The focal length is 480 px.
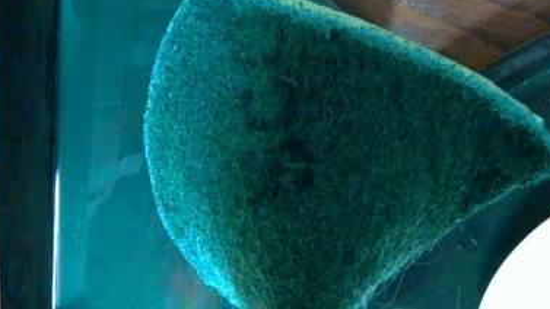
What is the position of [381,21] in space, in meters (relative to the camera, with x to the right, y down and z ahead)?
(0.050, -0.062, 0.223)

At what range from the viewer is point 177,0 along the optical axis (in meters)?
0.253

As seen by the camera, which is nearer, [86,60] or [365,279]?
[365,279]

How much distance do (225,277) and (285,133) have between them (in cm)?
2.7

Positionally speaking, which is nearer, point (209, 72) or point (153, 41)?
point (209, 72)

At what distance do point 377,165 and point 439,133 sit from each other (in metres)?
0.012

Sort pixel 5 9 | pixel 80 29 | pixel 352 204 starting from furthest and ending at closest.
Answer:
pixel 80 29 > pixel 5 9 > pixel 352 204

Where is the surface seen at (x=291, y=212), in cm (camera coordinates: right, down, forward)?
(0.3, 1.0, 7.9)

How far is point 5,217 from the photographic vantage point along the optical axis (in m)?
0.282

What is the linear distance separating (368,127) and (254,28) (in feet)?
0.084

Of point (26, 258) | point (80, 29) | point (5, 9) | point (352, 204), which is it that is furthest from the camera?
point (26, 258)

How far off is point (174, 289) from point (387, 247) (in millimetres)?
246

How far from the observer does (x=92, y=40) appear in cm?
27.5

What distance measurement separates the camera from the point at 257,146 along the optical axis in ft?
0.264

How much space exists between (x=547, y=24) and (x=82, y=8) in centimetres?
23.6

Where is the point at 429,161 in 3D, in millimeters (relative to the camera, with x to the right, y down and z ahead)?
(26, 1, 80)

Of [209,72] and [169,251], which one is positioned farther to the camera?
[169,251]

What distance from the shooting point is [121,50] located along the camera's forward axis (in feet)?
0.889

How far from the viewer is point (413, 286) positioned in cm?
23.8

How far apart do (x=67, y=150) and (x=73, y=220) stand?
4.7 cm

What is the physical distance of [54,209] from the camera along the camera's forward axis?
0.310 meters

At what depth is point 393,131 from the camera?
79 millimetres

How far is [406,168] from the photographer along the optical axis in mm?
80
